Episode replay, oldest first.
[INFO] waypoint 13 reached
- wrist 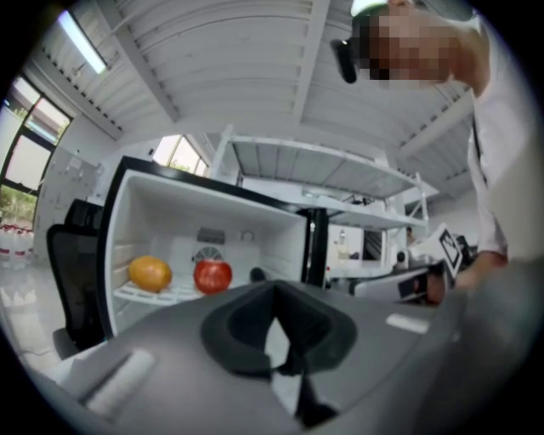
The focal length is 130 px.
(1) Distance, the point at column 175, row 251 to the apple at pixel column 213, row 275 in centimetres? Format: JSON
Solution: {"answer_cm": 20.2}
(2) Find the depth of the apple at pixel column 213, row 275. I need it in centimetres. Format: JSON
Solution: {"answer_cm": 21.5}
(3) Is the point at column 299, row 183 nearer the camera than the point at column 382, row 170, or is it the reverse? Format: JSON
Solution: {"answer": "point at column 382, row 170"}
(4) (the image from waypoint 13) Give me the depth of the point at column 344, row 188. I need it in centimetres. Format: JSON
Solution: {"answer_cm": 142.0}
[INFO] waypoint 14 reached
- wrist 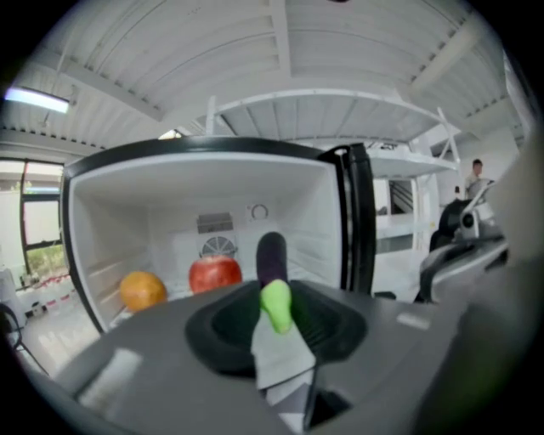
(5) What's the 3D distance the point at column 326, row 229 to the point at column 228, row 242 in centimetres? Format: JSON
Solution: {"answer_cm": 23.4}
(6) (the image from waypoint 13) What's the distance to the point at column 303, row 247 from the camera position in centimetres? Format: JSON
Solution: {"answer_cm": 30.2}
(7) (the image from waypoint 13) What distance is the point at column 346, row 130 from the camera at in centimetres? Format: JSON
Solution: {"answer_cm": 152.0}
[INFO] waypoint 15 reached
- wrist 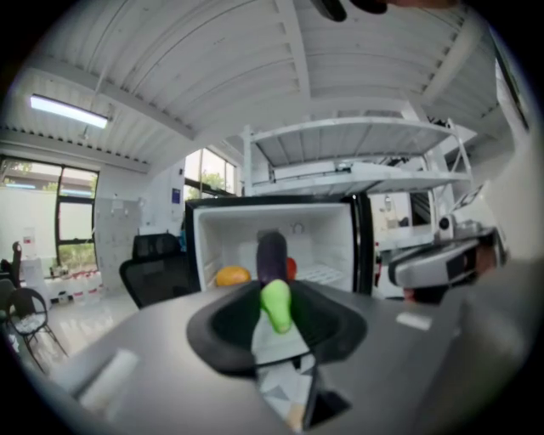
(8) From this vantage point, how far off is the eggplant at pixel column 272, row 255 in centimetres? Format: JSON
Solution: {"answer_cm": 12.4}
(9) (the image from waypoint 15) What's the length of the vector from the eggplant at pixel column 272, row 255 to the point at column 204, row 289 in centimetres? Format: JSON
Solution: {"answer_cm": 20.5}
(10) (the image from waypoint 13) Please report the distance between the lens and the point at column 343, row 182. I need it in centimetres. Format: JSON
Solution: {"answer_cm": 128.7}
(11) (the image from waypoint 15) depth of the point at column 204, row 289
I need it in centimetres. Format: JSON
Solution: {"answer_cm": 22.5}
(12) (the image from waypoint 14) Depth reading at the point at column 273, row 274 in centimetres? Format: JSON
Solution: {"answer_cm": 10.6}
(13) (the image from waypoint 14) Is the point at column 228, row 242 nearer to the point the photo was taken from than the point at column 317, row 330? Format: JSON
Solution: {"answer": false}
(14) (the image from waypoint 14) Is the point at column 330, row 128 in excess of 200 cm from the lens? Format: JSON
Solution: {"answer": false}
